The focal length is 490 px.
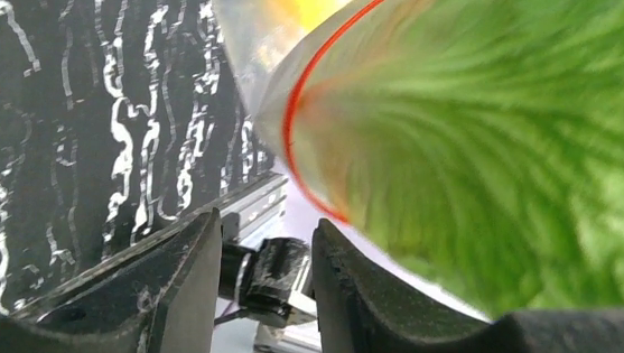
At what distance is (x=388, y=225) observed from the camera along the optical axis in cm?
14.6

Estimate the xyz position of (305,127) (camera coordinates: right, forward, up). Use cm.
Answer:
(-0.3, 16.6, 1.7)

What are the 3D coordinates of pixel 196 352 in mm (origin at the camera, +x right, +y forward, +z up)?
(-27, 110, -40)

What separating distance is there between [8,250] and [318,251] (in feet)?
0.820

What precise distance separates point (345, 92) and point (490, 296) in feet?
0.228

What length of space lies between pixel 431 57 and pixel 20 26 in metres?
0.251

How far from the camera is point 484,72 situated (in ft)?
0.386

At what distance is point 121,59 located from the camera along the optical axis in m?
0.360

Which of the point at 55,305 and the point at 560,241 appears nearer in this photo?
the point at 560,241

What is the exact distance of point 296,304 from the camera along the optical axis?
47.6 centimetres

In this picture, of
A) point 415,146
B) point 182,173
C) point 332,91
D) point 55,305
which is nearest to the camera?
point 415,146

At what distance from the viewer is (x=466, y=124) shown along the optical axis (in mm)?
120

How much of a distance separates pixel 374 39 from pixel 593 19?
0.193ft

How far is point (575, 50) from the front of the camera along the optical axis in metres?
0.105

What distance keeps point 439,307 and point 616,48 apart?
0.065 meters

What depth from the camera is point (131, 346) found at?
0.062 m

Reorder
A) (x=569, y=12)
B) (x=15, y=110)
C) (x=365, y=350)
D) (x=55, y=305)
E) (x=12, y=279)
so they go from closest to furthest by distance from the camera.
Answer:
(x=365, y=350), (x=569, y=12), (x=15, y=110), (x=12, y=279), (x=55, y=305)

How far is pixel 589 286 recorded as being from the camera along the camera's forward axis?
106mm

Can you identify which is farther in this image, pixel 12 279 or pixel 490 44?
pixel 12 279

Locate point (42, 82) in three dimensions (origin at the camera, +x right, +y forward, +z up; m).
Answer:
(-0.170, 0.289, 0.059)

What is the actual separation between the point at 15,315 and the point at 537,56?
33.3 cm

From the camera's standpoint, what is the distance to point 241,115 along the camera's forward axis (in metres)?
0.600

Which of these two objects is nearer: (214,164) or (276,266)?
(276,266)
